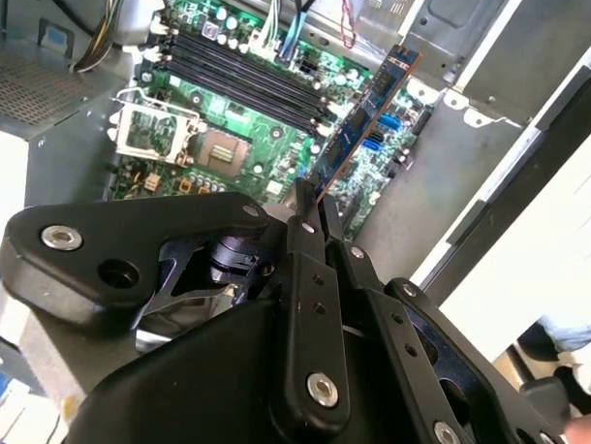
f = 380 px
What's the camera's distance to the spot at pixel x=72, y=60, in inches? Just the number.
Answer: 12.3
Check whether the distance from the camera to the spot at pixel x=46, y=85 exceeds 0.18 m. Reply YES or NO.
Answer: YES
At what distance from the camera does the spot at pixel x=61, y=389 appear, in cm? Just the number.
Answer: 6.1
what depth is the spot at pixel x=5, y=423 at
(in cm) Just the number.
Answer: 40.4
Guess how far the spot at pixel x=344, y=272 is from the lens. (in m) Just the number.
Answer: 0.114
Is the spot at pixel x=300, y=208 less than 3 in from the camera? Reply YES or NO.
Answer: NO
